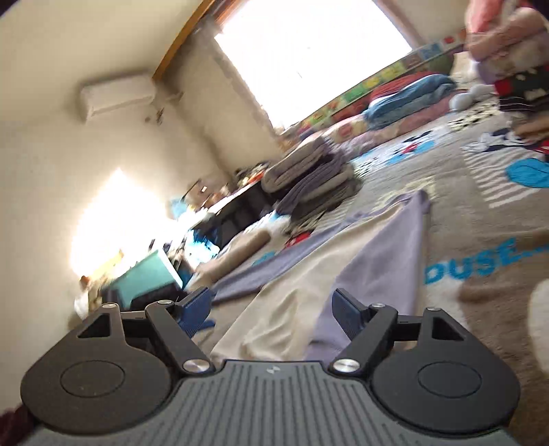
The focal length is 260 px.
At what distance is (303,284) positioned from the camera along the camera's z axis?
37.8 cm

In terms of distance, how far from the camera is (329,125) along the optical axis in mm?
1829

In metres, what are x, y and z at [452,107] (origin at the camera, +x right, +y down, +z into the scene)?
(0.800, -0.548, 0.821)

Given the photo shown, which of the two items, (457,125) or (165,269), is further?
(165,269)

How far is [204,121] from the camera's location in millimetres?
2496

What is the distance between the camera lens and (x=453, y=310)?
17.2 centimetres

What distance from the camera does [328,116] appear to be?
1.791 m

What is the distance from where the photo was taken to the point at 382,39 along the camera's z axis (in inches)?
54.10

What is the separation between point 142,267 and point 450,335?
158.6 cm

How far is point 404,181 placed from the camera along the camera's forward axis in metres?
0.524

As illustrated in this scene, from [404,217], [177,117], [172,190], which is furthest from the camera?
[177,117]

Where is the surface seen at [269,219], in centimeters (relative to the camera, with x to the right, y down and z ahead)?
(-1.0, -5.5, 119.9)

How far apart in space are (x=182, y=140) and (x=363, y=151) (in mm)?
1875

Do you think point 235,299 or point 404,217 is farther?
point 235,299

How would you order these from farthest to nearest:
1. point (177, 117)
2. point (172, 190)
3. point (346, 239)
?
point (177, 117), point (172, 190), point (346, 239)

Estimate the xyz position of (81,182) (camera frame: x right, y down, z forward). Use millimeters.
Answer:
(-1531, -397, 1625)

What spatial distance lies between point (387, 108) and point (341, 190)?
85.3cm

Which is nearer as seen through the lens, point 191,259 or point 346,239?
point 346,239

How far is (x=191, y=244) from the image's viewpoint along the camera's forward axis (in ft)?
5.391

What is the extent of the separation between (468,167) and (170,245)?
1.669m

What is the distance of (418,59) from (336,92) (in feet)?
2.373

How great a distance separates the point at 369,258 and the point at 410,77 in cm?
160.6

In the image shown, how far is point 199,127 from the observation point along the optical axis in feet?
8.394
